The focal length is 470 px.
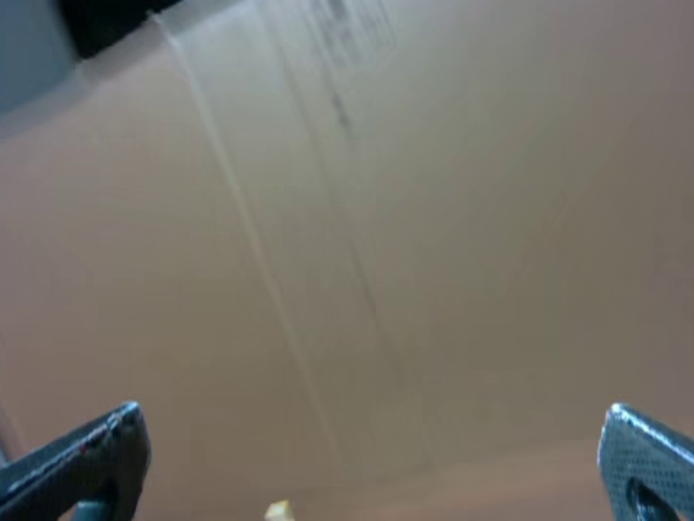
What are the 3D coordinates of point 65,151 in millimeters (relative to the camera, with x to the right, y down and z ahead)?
(-470, -183, 806)

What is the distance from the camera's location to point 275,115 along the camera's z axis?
679mm

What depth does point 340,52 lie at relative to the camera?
636mm

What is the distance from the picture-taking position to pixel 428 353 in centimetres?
66.6

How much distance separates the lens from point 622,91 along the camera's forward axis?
0.54m

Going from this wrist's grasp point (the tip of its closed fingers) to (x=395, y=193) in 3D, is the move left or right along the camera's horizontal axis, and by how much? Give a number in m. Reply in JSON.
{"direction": "right", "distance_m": 0.063}

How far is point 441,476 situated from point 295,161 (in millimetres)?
512

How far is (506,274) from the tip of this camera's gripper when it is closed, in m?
0.56

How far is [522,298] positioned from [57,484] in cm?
61.2

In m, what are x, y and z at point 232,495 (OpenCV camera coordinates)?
(-0.197, 0.405, 0.817)

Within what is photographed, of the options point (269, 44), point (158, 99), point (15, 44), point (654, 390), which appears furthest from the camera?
point (15, 44)

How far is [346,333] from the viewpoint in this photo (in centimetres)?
69.9

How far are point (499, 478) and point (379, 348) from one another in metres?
0.25

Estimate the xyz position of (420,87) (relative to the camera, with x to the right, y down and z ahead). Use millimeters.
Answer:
(97, -227, 611)

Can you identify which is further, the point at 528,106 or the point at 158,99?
the point at 158,99

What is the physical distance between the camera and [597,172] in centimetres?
56.1

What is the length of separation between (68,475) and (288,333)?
0.66m

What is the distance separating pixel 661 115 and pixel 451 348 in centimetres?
39.1

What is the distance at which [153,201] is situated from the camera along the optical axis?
766mm

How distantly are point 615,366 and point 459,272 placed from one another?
237 millimetres

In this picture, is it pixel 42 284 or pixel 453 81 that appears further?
pixel 42 284

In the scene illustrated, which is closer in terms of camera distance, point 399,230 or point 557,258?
point 557,258

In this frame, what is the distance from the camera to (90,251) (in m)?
0.82

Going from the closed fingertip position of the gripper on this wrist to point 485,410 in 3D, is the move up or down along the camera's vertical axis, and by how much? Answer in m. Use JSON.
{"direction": "down", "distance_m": 0.178}

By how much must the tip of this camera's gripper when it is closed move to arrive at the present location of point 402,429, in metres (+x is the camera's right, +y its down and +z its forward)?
(0.079, 0.217, 0.602)

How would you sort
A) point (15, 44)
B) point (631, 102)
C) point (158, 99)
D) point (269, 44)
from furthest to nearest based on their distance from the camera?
point (15, 44) > point (158, 99) > point (269, 44) > point (631, 102)

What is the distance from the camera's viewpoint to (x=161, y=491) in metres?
0.87
